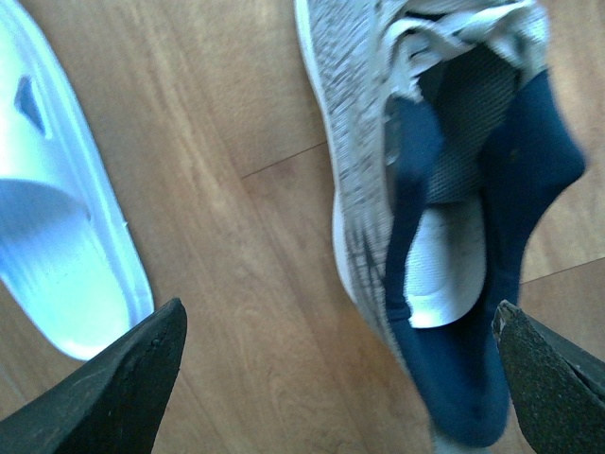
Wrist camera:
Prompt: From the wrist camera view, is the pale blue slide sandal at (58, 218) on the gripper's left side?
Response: yes

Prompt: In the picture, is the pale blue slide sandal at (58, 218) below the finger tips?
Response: No.

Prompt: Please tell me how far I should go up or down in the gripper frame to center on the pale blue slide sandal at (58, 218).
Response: Move the gripper 1.4 inches down.

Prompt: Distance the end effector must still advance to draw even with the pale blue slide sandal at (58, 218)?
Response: That'd be 4.9 inches.

